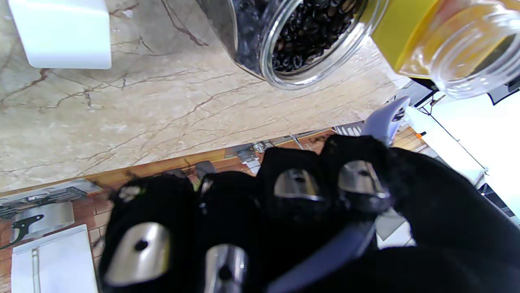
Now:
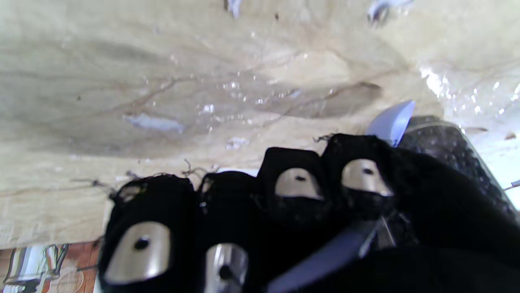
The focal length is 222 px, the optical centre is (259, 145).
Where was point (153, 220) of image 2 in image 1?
on the gripper
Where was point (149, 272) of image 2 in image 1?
on the gripper
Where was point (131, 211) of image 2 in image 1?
on the gripper
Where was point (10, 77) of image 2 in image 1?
out of view
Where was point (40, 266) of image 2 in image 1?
out of view
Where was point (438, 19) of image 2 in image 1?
out of view
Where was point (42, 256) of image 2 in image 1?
out of view
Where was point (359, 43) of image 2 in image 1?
out of view
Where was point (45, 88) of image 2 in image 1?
out of view
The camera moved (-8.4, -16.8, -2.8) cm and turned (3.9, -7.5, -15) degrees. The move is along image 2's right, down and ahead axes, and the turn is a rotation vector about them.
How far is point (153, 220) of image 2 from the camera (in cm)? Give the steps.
Same point in image 1: it moves with the camera, so can't triangulate
Depth by eye: about 7.1 cm
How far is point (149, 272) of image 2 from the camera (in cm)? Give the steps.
Same point in image 1: it moves with the camera, so can't triangulate
Depth by eye: about 6.2 cm
